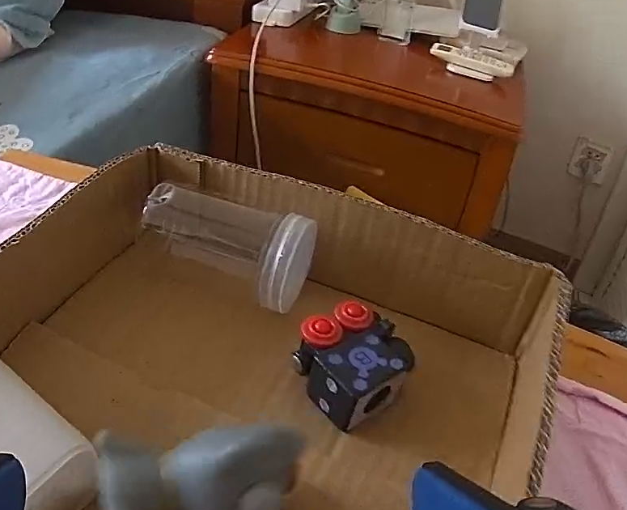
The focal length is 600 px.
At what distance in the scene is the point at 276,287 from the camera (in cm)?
31.2

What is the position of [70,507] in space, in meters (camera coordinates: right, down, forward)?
(-0.089, 0.093, 0.196)

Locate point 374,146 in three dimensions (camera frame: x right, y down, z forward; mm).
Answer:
(92, -160, 885)

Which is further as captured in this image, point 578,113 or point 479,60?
point 578,113

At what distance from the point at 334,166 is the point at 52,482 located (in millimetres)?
776

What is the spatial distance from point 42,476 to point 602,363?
1.076 feet

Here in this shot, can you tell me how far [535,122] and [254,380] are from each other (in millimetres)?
1062

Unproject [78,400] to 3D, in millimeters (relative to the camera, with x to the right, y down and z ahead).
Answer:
(-108, 66, 258)

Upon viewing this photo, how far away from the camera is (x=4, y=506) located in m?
0.102

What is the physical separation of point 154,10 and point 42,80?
339 millimetres

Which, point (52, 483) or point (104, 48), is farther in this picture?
point (104, 48)

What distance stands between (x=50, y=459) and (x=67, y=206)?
147mm

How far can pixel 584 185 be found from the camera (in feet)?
3.944

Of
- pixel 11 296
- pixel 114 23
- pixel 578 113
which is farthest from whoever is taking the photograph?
pixel 578 113

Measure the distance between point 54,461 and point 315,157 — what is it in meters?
0.769

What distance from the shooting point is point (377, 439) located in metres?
0.269

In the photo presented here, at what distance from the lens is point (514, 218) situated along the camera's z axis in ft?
4.259

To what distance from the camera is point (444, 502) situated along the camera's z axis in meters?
0.114

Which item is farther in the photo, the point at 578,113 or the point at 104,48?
the point at 578,113

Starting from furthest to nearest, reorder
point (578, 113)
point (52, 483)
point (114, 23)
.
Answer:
point (578, 113) > point (114, 23) > point (52, 483)

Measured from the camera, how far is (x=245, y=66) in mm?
859

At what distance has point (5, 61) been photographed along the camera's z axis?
829 millimetres

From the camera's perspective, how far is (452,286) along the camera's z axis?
12.69 inches
